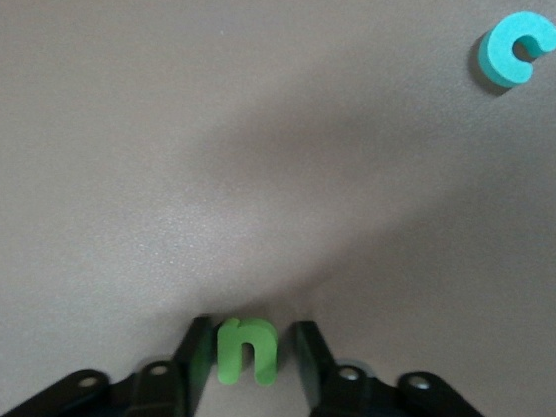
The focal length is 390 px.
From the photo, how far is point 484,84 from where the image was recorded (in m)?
0.15

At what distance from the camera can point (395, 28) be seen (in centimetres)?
14.7

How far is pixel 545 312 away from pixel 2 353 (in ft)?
0.73

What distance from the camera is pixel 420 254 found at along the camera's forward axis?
151 millimetres

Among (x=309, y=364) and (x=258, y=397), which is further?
(x=258, y=397)

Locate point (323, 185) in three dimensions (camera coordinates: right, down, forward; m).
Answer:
(0.018, -0.009, 0.151)

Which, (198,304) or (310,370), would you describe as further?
(198,304)

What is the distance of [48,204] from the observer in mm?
157

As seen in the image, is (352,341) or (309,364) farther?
(352,341)

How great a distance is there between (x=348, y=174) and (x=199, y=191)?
0.195 ft

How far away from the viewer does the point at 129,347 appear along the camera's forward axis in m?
0.16

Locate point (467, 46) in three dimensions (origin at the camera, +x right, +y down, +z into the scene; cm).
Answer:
(7.3, -6.2, 14.6)

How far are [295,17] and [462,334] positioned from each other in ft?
0.46

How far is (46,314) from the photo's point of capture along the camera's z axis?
160mm

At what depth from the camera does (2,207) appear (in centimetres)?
15.8

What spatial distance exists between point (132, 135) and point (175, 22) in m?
0.05

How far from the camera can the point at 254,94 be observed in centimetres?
15.1

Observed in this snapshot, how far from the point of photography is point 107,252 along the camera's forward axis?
157mm

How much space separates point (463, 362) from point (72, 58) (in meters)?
0.20

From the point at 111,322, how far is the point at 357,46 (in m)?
0.15

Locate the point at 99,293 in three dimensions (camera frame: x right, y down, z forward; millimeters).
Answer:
(-73, 35, 158)
